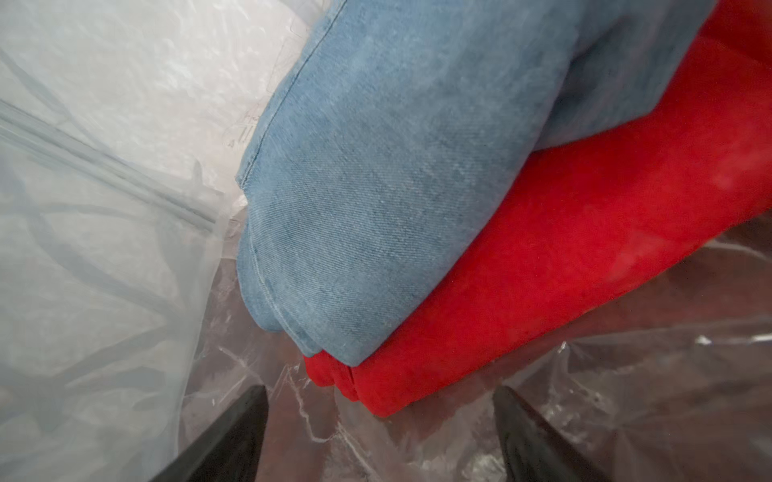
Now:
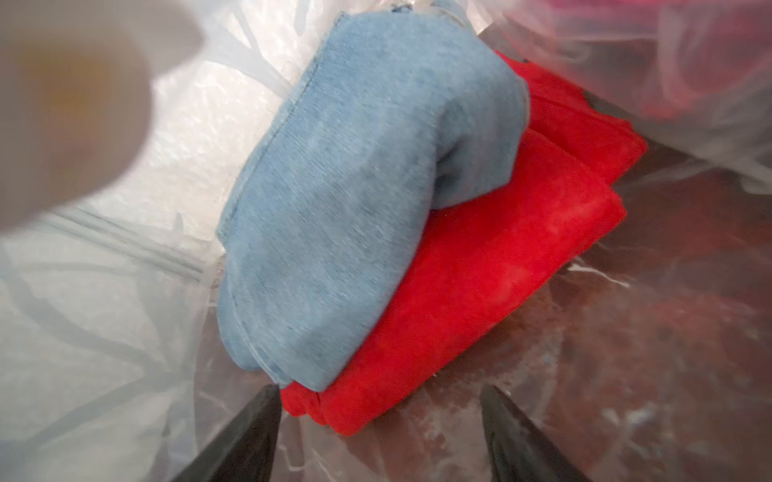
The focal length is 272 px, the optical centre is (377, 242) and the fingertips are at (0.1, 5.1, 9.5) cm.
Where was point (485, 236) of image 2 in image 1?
[602, 190]
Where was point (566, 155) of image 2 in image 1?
[763, 70]
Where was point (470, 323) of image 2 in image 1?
[564, 304]
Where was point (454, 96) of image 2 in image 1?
out of view
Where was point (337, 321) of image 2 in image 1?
[382, 287]
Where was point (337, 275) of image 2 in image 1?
[390, 230]
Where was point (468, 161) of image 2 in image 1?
[612, 67]
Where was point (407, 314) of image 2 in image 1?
[474, 286]
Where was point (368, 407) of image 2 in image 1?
[410, 388]
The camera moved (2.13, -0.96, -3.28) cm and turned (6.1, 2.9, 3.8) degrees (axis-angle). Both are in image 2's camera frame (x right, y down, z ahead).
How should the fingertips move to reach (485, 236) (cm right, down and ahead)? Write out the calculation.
Match in image 1: (602, 190)
Lens distortion: small
With the camera's turn undone = (602, 190) rotated by (-6.1, -2.9, -3.8) degrees = (574, 207)
Parallax in x = 574 - 485 = 89 px
Pixels from centre = 574 - 377 = 197 px
Depth = (focal length * move right - pixels from centre * move ahead) / parallax = (272 * 2.13 - 197 * (-3.28)) / 89 = (579.36 - (-646.16)) / 89 = 1225.52 / 89 = 13.8 cm
Right of the camera = (x - centre x) * depth / focal length = (485 - 377) * 13.8 / 272 = 5.5 cm
Down from the camera = (y - centre y) * depth / focal length = (236 - 242) * 13.8 / 272 = -0.3 cm
Offset = (right, down, depth) - fingertips = (5.5, -0.3, 13.8) - (0.1, 5.1, 9.5) = (5.4, -5.4, 4.3) cm
Between the fingers? no
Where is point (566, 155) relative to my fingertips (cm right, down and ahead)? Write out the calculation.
Match in image 1: (763, 70)
Lens distortion: small
With the camera's turn undone = (763, 70) rotated by (-6.1, -2.9, -3.8) degrees = (694, 96)
Parallax in x = 694 - 566 = 128 px
Pixels from centre = 694 - 377 = 317 px
Depth = (focal length * move right - pixels from centre * move ahead) / parallax = (272 * 2.13 - 317 * (-3.28)) / 128 = (579.36 - (-1039.76)) / 128 = 1619.12 / 128 = 12.6 cm
Right of the camera ≈ 8.8 cm
Down from the camera ≈ -3.8 cm
Offset = (right, down, depth) - fingertips = (8.8, -3.8, 12.6) - (0.1, 5.1, 9.5) = (8.7, -8.9, 3.1) cm
Between the fingers? no
